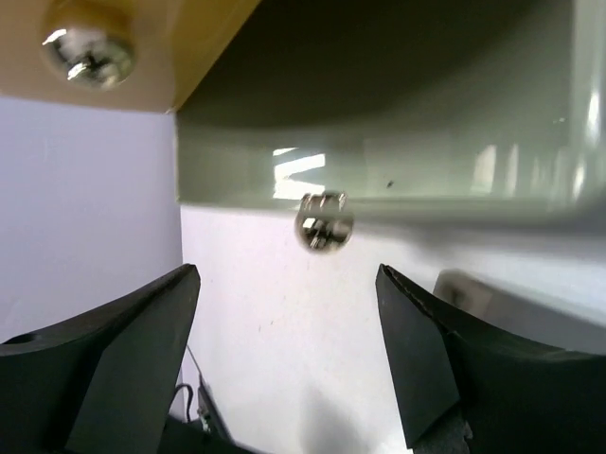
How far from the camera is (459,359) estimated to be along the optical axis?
0.074 meters

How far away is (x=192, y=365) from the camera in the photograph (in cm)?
75.4

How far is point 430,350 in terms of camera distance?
9.0 centimetres

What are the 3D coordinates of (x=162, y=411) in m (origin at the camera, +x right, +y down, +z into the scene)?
(-0.043, 0.055, 0.112)

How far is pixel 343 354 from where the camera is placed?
9.87 inches

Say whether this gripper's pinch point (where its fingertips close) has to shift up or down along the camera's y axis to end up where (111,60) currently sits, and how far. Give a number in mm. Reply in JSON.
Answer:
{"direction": "up", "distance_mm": 64}

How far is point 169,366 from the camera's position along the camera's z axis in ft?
0.381

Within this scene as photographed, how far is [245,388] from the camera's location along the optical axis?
450mm

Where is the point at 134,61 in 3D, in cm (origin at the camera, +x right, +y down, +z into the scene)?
(-4.9, -5.0, 10.8)

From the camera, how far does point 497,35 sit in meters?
0.139

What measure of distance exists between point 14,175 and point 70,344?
0.798m

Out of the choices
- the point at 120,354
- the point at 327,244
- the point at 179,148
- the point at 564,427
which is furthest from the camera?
the point at 179,148

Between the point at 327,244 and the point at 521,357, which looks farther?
the point at 327,244

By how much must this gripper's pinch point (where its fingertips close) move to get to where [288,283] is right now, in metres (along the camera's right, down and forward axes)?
(-0.007, 0.027, 0.173)

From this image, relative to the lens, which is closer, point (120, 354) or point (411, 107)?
point (120, 354)

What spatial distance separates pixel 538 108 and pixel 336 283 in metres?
0.159

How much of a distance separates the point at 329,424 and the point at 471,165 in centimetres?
21.3

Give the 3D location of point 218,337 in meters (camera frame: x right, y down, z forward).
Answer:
(-0.128, 0.157, 0.557)

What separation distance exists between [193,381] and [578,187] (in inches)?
30.21

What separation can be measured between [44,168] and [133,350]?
2.543ft

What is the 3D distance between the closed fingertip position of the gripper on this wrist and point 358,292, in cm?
9.3

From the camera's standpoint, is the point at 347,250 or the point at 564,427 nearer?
the point at 564,427

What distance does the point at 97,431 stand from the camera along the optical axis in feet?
0.252

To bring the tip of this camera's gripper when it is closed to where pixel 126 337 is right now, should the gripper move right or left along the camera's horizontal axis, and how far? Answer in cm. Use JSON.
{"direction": "left", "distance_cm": 3.6}

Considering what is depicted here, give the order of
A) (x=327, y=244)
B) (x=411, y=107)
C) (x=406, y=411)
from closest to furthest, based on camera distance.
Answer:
(x=406, y=411) → (x=327, y=244) → (x=411, y=107)

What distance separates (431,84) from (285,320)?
232 millimetres

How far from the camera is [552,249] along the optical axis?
0.417ft
